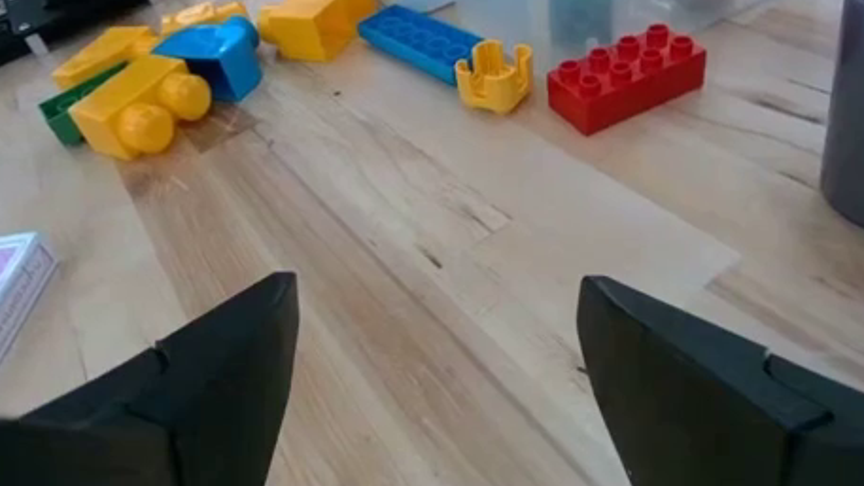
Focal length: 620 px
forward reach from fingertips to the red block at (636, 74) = 0.185 metres
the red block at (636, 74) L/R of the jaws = right
